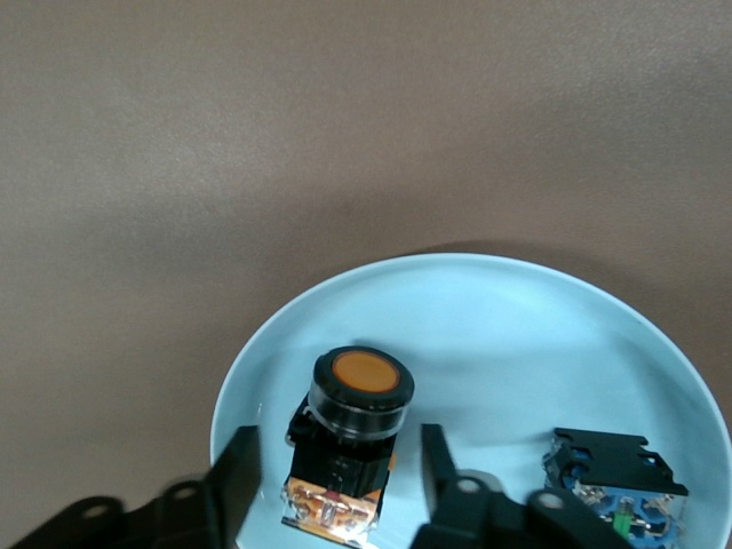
Question: Please report the distance between the lens and the orange switch. [centimeters] A rough figure will do. It may not be in the frame, in which case answer not visible.
Answer: 14 cm

Question: Find the blue-and-teal switch and give the pixel. It may not be in the frame, in which case answer not visible.
Answer: (613, 486)

Question: Need depth of pixel (483, 215) from the camera. [centimeters] A rough figure will do.
Answer: 15 cm

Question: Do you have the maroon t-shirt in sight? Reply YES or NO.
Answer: NO

